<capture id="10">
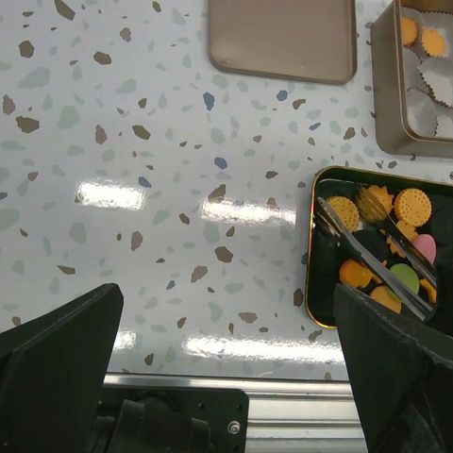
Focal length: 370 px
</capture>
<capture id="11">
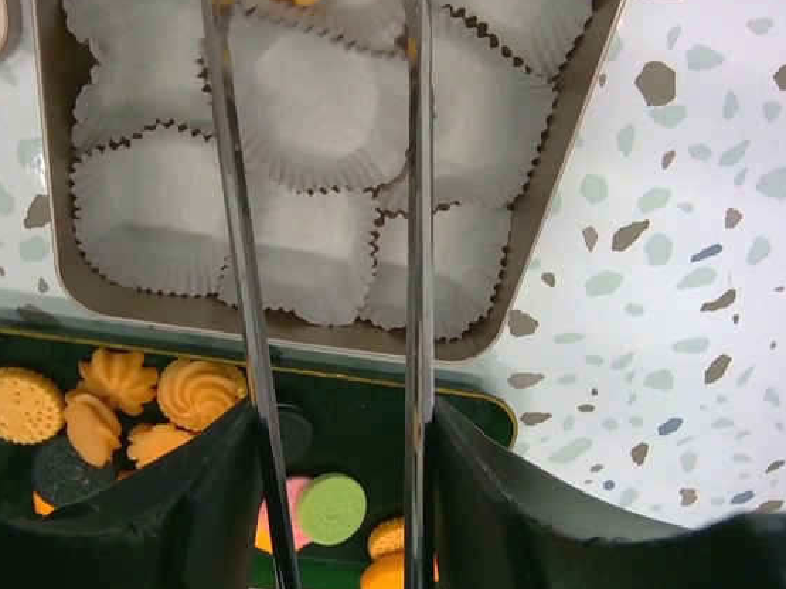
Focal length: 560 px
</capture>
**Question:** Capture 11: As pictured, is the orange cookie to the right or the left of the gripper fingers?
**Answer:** left

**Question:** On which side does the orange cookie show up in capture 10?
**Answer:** right

